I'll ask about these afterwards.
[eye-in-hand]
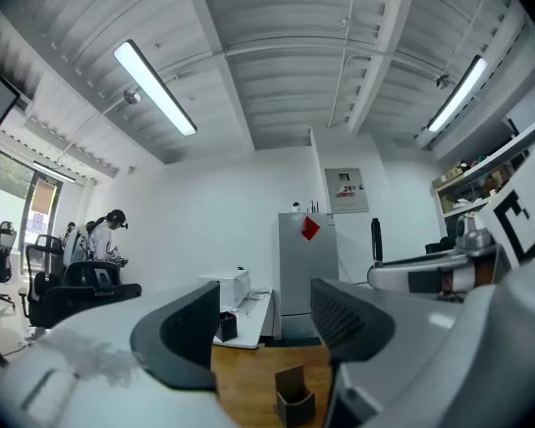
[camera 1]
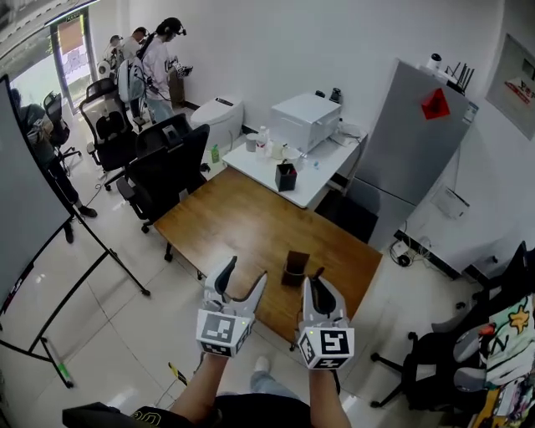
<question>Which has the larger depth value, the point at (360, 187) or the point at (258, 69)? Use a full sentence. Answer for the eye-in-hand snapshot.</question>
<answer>From the camera's viewpoint, the farther of the point at (360, 187) and the point at (258, 69) is the point at (360, 187).</answer>
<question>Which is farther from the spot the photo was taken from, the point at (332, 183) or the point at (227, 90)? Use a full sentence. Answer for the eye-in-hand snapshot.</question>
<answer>Between the point at (332, 183) and the point at (227, 90), the one lying at greater depth is the point at (332, 183).</answer>
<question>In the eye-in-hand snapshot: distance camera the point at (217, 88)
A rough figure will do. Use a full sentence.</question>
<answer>Relative to the camera, the point at (217, 88) sits at a depth of 122 cm.</answer>
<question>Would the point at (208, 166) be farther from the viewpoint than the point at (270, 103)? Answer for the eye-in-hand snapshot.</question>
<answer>yes</answer>
